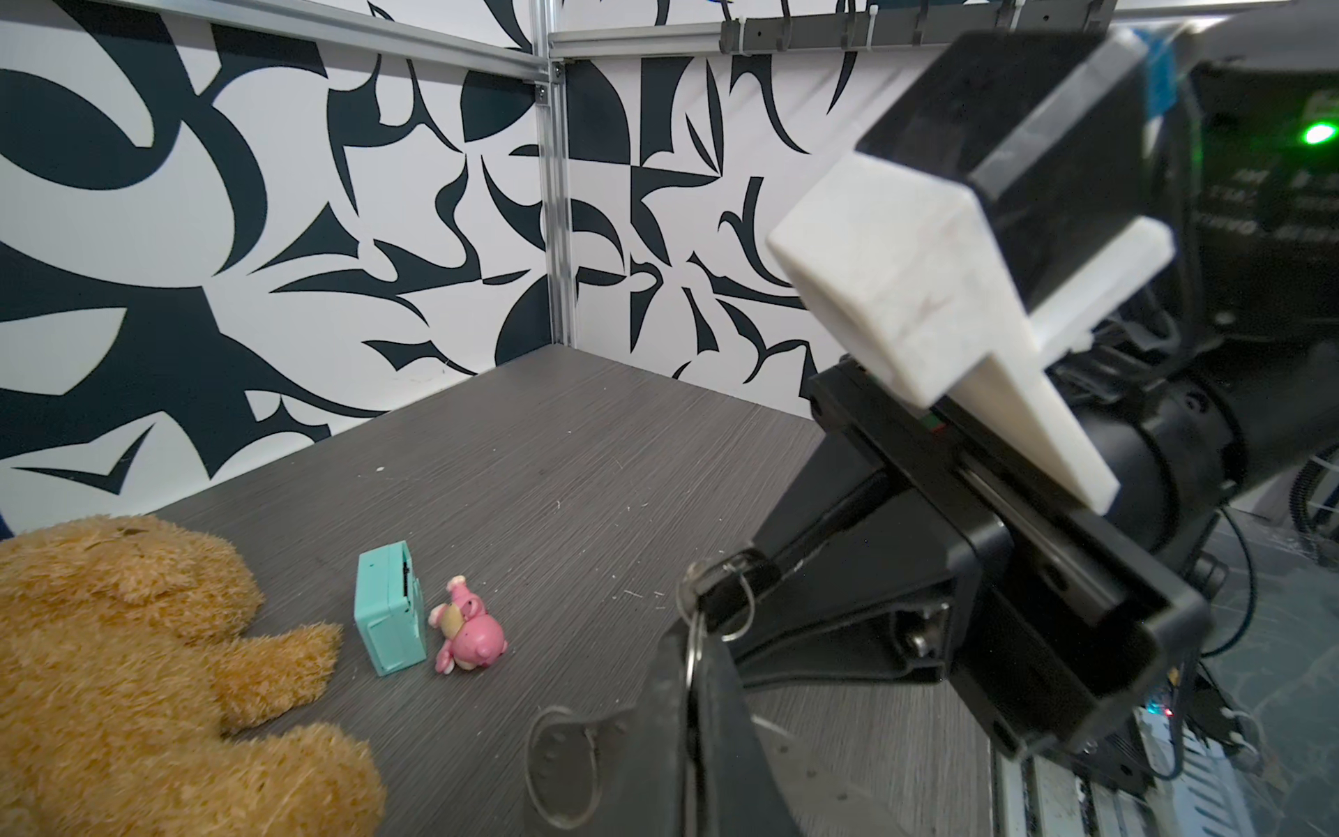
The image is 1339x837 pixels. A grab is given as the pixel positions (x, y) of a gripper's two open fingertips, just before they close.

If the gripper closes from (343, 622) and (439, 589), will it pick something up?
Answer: Yes

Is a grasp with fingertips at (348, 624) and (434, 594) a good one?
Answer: Yes

